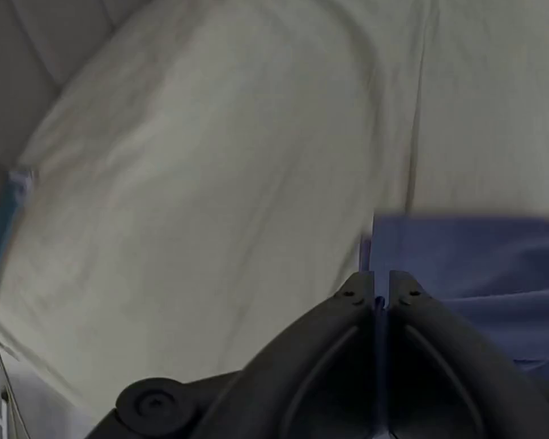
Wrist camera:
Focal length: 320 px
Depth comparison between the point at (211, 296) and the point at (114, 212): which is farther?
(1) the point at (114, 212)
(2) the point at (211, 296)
1
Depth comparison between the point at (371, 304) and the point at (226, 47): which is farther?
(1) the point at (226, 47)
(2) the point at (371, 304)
1
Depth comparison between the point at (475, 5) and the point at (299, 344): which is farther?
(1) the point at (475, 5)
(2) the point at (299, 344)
1
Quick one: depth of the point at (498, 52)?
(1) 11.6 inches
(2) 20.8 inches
1
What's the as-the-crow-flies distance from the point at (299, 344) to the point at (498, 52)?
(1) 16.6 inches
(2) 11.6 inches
1
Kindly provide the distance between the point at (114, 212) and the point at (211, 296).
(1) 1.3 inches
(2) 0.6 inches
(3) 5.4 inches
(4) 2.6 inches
3
